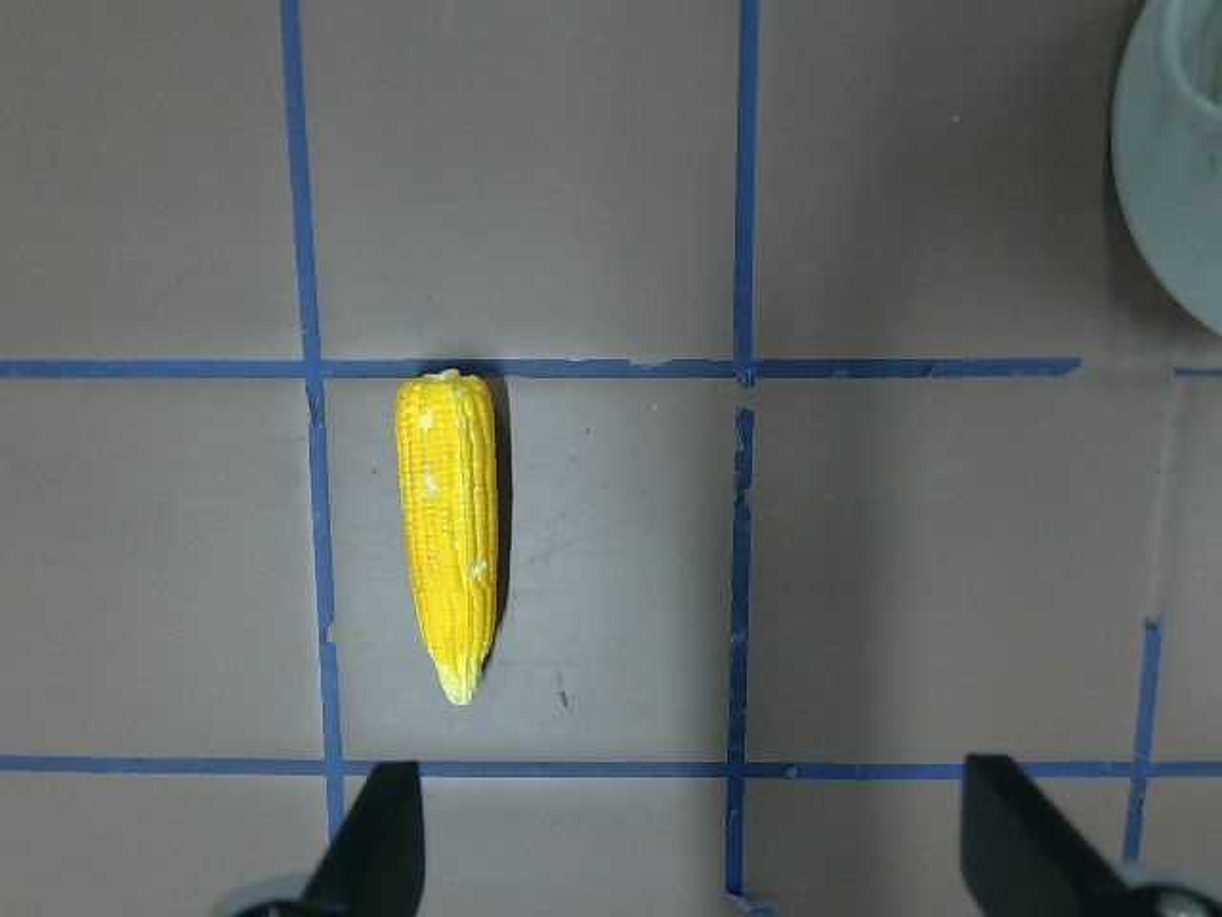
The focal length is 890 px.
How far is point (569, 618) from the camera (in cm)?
45.1
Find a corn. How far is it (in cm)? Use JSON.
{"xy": [443, 411], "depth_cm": 39.3}
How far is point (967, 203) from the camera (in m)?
0.405
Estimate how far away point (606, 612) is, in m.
0.450
